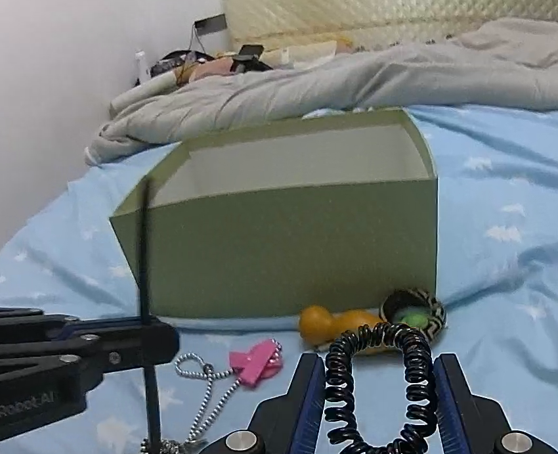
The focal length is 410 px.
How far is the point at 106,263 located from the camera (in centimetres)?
45.7

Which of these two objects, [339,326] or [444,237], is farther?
[444,237]

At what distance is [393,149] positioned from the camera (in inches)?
15.99

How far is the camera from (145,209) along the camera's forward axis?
0.274m

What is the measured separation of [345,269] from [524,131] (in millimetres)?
480

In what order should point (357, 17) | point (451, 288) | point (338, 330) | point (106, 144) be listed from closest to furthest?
point (338, 330)
point (451, 288)
point (106, 144)
point (357, 17)

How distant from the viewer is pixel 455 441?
0.239 feet

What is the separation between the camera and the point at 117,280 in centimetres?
41.7

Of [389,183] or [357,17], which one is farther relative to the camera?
[357,17]

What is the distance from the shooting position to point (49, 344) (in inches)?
5.04

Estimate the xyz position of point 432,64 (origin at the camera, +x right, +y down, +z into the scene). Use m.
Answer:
(0.290, -0.333, 0.725)

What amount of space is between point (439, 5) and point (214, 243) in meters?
1.777

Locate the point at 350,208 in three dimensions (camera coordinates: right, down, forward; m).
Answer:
(0.046, -0.012, 0.260)

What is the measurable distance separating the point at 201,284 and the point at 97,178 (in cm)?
59.7

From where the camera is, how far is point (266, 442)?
0.079 meters

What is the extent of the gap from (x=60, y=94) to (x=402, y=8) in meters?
1.482

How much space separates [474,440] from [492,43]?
1354mm

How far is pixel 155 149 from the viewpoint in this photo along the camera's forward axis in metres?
0.885

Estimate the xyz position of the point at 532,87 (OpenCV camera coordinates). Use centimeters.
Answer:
(48.8, -29.8, 66.2)

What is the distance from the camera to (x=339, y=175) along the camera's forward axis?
1.420 ft

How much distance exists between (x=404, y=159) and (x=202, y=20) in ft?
6.165

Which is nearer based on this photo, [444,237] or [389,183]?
[389,183]

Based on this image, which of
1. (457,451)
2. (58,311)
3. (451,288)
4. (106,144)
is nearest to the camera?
(457,451)
